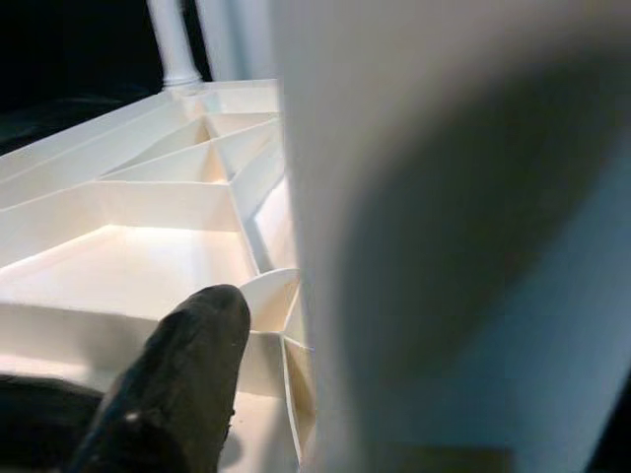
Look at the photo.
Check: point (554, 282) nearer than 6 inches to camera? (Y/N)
Y
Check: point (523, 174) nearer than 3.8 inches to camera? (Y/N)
Y
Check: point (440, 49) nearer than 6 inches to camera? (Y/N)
Y
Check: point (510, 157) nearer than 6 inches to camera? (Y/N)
Y
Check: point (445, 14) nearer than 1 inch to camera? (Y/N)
N
